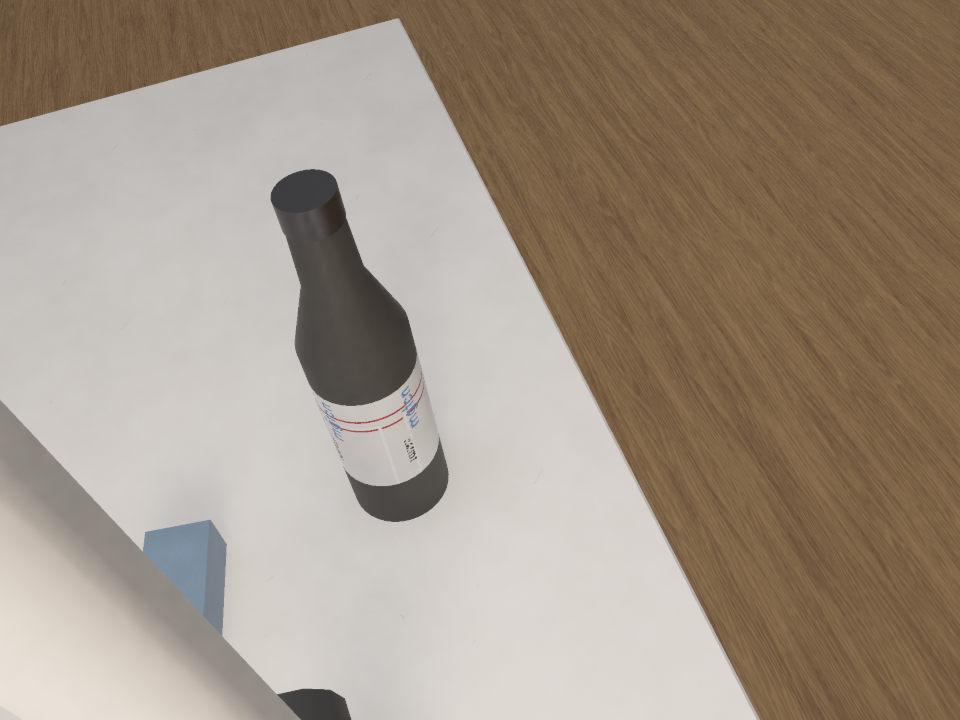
- distance from camera to the bottle at column 359, row 357: 17.8in
- the spot at pixel column 329, row 371 depth value: 17.9in
- distance between the spot at pixel column 163, row 466 and the spot at pixel column 143, row 499: 1.0in
- the spot at pixel column 792, row 58 z-depth: 93.9in
- line length the bottle at column 359, row 357 to the spot at pixel column 792, row 58: 88.9in
- less depth (the spot at pixel column 852, row 469 vs the spot at pixel column 143, row 499): the spot at pixel column 143, row 499
